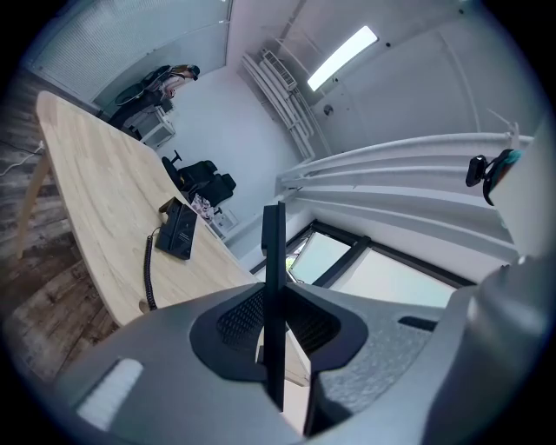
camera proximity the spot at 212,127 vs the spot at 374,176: spot at 374,176
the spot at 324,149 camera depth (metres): 2.54
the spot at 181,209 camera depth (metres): 0.41
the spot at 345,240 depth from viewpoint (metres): 1.42
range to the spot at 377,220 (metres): 0.98
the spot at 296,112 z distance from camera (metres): 2.18
